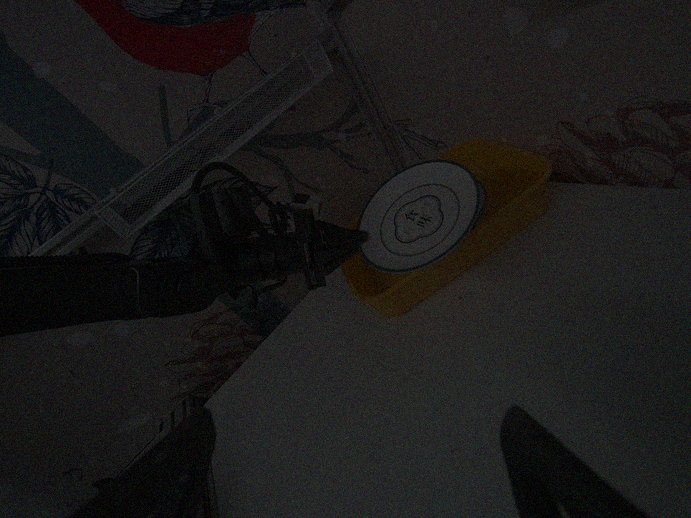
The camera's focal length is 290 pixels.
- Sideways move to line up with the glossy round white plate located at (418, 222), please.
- Should be 8.9 cm right.
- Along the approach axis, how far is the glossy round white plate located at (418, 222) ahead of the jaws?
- Looks like 32.0 cm.
